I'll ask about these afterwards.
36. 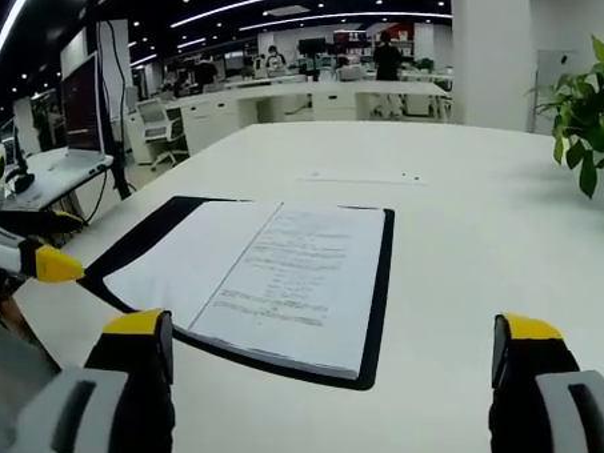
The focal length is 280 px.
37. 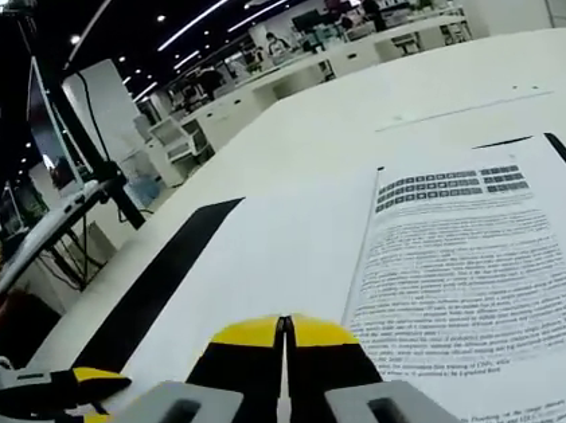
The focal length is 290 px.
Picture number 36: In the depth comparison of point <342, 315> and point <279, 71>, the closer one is point <342, 315>.
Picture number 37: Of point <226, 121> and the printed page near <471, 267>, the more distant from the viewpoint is point <226, 121>.
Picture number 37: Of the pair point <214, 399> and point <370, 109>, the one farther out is point <370, 109>.
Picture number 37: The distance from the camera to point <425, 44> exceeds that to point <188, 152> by 56.4 centimeters.
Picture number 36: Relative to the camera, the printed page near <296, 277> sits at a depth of 34.0 centimeters.
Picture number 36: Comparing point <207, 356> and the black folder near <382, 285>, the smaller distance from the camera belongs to point <207, 356>.
